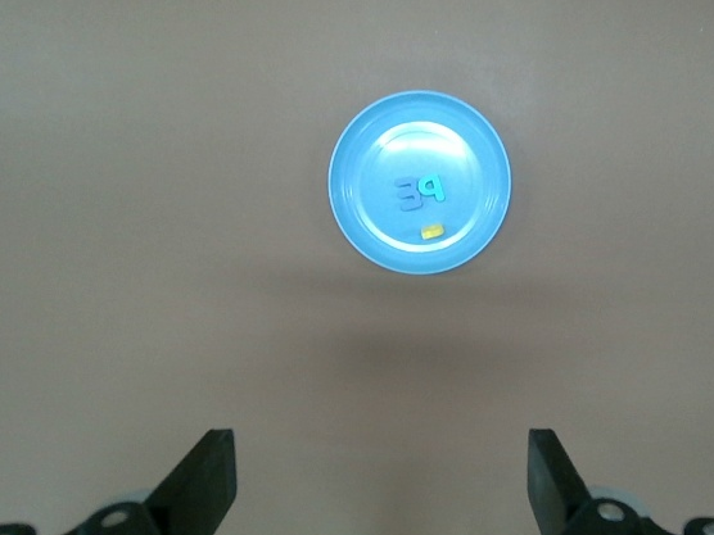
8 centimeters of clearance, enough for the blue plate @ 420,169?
No

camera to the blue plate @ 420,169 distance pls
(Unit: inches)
21.7

